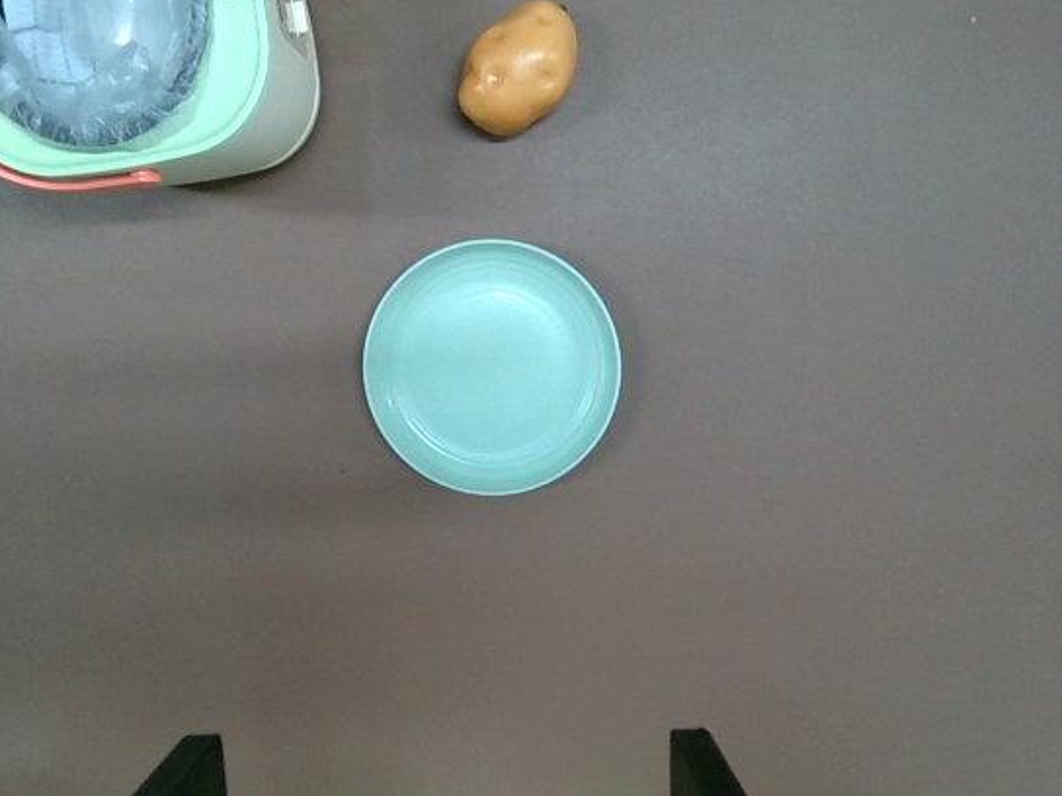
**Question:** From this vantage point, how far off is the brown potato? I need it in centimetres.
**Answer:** 49.3

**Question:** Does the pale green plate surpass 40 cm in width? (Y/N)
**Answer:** N

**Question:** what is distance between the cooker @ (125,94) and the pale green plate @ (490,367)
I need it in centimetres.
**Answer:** 30.2

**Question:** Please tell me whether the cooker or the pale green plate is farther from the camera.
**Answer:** pale green plate

